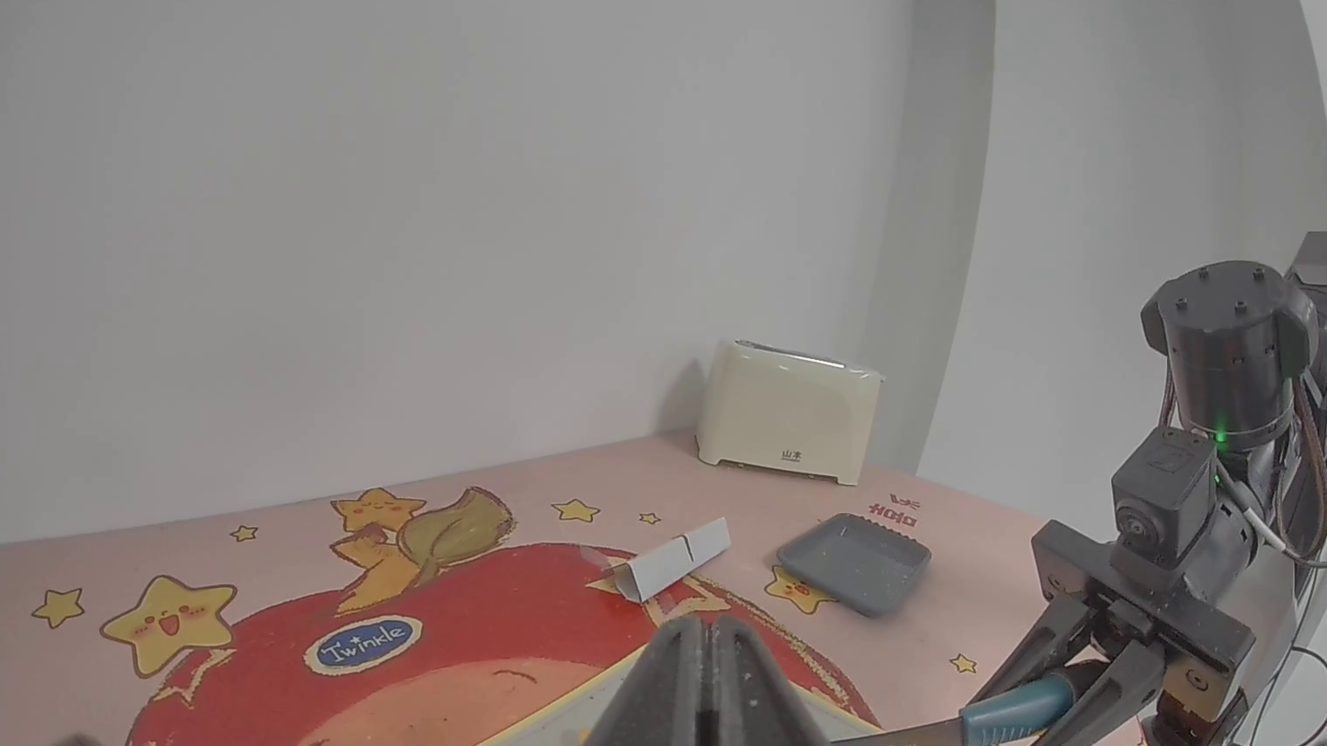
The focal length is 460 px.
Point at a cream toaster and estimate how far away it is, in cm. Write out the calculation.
Position in the image: (776, 409)
Opposite edges: (705, 397), (869, 433)
Size in the image = √((869 − 705)² + (433 − 397)²) = 168 px
Physical size ≈ 23.5 cm
Depth = focal length × physical size / size in the image = 460 × 23.5 / 168 = 64.3 cm
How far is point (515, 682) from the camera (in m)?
0.20
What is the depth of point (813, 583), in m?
0.35
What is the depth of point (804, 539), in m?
0.41
